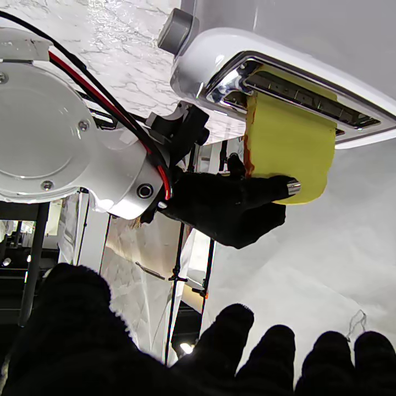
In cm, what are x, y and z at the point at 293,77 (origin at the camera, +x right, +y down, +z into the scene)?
(7.0, -8.8, 21.5)

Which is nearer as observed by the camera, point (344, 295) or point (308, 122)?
point (308, 122)

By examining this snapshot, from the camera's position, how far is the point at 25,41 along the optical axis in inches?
7.73

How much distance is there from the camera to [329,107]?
272 millimetres

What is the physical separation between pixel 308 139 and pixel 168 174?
0.147 meters

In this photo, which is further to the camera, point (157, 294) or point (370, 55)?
point (157, 294)

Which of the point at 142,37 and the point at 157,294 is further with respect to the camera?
the point at 157,294

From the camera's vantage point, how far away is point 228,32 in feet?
0.600

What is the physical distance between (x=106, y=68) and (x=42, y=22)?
137 mm

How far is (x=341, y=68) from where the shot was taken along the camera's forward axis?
0.648ft

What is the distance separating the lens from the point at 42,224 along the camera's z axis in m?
1.329

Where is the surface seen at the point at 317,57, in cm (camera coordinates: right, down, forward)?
(7.9, -9.3, 19.2)

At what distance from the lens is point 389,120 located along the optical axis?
0.247 meters

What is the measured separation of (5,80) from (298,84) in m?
0.187

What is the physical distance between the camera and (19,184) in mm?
204

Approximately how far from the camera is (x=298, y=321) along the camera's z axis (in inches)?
34.06

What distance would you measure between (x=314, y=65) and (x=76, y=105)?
0.511 ft
